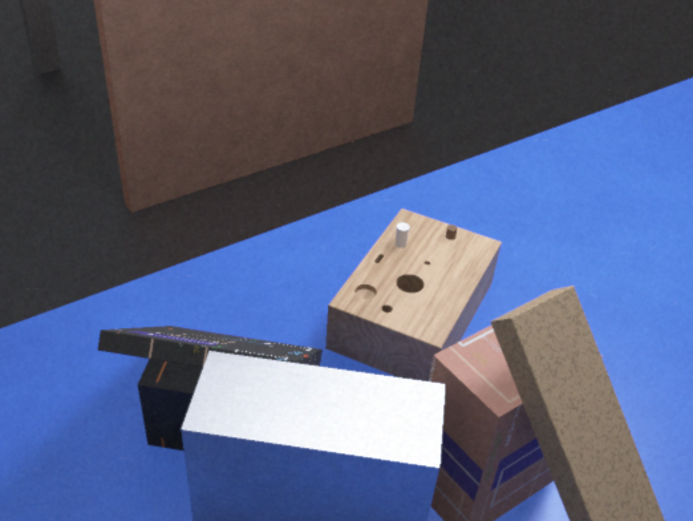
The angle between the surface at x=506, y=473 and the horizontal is 90°.
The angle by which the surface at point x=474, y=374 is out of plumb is 90°.
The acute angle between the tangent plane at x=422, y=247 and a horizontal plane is 0°.
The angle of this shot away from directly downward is 50°.
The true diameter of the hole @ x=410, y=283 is 1 inch.
